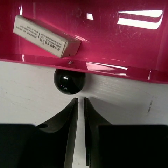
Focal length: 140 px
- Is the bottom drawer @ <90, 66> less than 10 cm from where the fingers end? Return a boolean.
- true
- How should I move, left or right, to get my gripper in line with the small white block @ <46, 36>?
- left
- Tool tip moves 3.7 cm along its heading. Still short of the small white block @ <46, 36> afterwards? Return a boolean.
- false
